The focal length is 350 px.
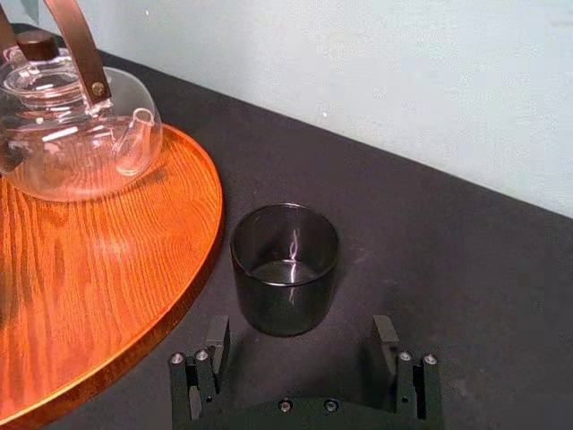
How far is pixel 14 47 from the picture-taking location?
30.2 centimetres

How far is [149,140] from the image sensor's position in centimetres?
29.0

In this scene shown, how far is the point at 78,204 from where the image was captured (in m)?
0.31

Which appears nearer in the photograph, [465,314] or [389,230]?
[465,314]

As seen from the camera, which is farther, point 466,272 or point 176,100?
point 176,100

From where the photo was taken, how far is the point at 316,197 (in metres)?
0.33

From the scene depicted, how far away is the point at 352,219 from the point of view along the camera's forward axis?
1.007 feet

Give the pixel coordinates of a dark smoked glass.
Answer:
(285, 270)

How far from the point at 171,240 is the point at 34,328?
10.5 cm

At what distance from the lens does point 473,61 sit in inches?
11.50

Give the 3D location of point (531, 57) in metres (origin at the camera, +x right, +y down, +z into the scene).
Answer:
(0.187, -0.125, 0.269)

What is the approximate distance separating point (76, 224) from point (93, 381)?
0.496 feet

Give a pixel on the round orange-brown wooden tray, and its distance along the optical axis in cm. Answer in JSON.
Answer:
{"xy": [90, 296], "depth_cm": 24.5}

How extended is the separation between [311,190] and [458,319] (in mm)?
165

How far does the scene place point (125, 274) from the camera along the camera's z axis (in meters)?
0.26

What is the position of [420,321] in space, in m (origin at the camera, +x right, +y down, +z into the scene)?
(0.089, 0.068, 0.237)

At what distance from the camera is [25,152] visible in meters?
0.27

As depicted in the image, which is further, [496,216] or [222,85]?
[222,85]

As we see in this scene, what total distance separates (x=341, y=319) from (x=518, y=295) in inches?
5.21

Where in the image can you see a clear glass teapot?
(72, 134)
